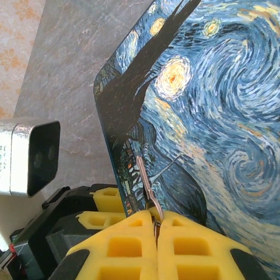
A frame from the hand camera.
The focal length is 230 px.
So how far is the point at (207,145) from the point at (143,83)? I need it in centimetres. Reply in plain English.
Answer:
5.7 cm or so.
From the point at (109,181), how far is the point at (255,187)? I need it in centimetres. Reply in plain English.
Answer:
I'd say 20.0 cm.
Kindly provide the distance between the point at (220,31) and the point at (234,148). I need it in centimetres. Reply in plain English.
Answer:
Just about 5.4 cm.
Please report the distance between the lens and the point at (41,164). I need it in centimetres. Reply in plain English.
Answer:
Maybe 14.1 cm.
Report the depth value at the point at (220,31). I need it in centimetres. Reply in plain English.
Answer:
Roughly 9.9 cm.
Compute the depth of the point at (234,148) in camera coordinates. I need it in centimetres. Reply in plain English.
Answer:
The point at (234,148) sits about 8.4 cm away.
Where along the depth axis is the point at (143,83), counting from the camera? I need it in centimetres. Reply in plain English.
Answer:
Maybe 13.0 cm.
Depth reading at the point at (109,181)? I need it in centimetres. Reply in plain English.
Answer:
Maybe 26.0 cm.
